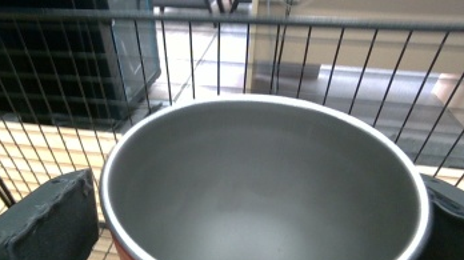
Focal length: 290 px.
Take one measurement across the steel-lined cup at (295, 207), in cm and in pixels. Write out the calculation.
Actual span ≈ 7.0 cm
Edges: (102, 207), (430, 207)
Apparent span = 430 - 102 = 328 px
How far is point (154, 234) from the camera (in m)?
0.108
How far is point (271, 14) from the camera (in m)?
1.238
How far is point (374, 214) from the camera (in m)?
0.093
